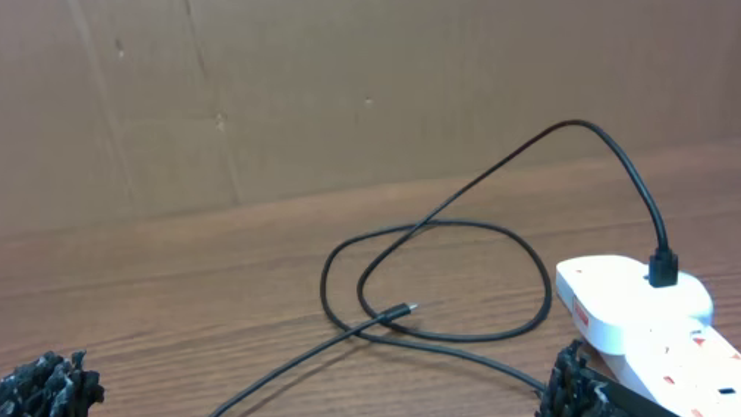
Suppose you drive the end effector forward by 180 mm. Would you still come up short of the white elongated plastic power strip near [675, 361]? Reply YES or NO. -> NO
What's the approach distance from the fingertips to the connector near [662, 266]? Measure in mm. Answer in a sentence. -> Ignoring sideways offset, the connector near [662, 266] is ahead of the fingertips along the approach axis by 162 mm.
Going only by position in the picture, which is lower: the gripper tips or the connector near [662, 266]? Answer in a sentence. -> The gripper tips are lower in the picture.
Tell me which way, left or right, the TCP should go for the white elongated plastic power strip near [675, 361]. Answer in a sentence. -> The lateral correction needed for the white elongated plastic power strip near [675, 361] is to the right.
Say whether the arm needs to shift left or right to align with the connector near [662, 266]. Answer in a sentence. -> Compared with the jaws, the connector near [662, 266] is off to the right.
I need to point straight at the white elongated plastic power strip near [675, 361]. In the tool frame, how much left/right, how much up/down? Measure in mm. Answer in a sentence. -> In the gripper frame, pointing the fingers straight at the white elongated plastic power strip near [675, 361] calls for a shift of 200 mm right and 118 mm down.
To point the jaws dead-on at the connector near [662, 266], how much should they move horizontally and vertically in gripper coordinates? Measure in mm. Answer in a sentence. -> The in-plane displacement from the gripper axis to the connector near [662, 266] amounts to 197 mm right and 73 mm down.
